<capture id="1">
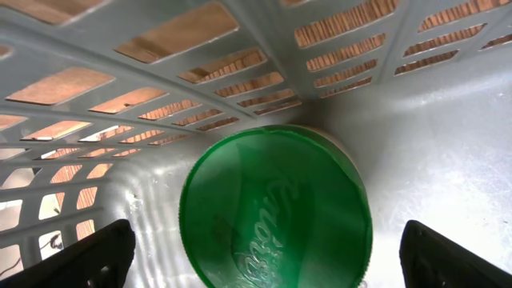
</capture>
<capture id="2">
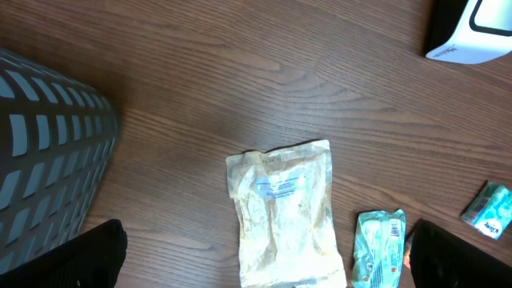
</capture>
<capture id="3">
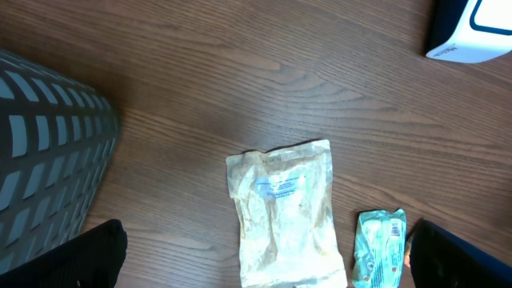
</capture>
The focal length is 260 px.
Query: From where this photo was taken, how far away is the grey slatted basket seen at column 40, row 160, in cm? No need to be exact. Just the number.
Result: 17
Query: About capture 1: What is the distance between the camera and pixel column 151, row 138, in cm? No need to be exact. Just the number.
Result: 15
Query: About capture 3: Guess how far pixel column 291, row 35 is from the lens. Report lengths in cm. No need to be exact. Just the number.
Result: 36
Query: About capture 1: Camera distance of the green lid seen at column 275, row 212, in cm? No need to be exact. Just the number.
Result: 8
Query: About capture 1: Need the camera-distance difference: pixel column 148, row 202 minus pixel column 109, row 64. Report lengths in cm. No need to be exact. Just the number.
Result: 14
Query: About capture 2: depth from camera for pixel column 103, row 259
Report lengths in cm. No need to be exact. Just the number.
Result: 8
